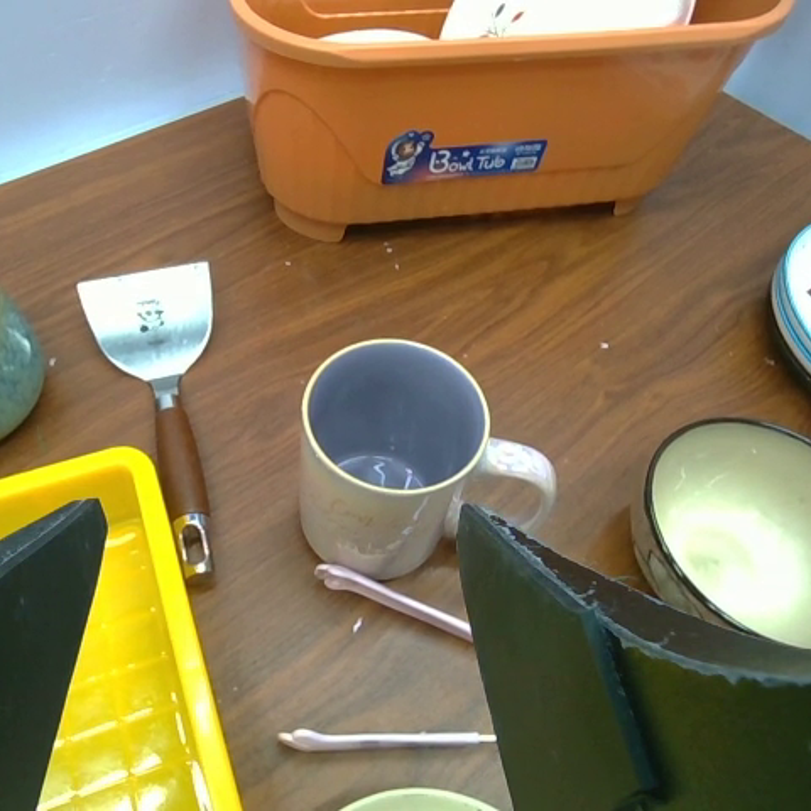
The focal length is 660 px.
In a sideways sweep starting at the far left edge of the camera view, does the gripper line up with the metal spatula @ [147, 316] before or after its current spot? Before.
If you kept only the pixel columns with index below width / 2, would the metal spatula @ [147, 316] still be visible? Yes.
